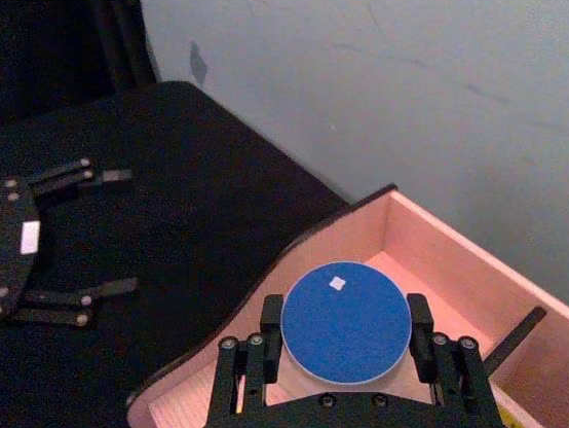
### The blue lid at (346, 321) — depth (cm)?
14.2 cm.

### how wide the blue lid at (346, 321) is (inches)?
1.8 in.

